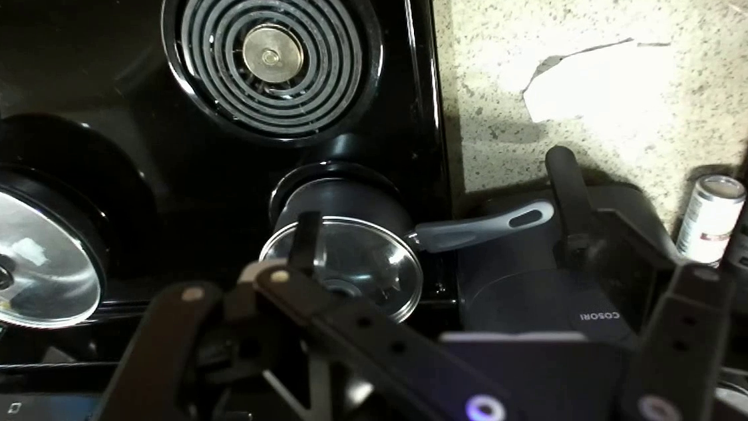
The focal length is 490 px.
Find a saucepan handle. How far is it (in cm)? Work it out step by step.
Position in the image: (436, 236)
Edges: (408, 242), (553, 213)
Size in pixels = √((553 − 408)² + (242 − 213)²) = 148 px
Real size ≈ 15.5 cm
Distance from the camera = focal length × real size ÷ size in pixels = 490 × 15.5 ÷ 148 = 51.3 cm
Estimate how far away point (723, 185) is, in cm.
61.1
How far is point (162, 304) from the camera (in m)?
0.104
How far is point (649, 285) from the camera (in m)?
0.126
